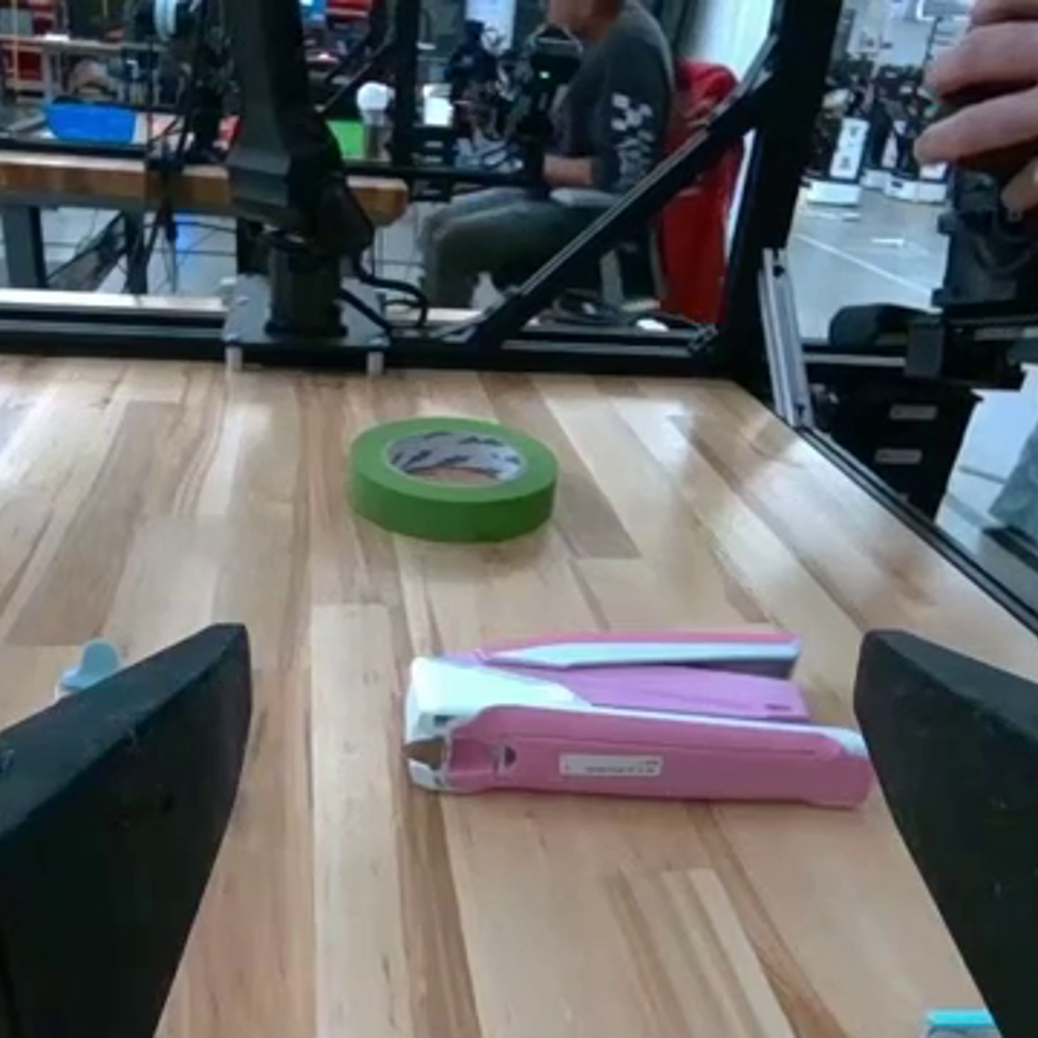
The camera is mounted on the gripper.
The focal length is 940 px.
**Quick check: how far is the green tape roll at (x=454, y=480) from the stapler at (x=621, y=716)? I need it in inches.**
9.6 inches

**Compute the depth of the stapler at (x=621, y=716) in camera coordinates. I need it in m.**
0.332 meters

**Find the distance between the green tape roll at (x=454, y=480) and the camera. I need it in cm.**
54.8 centimeters

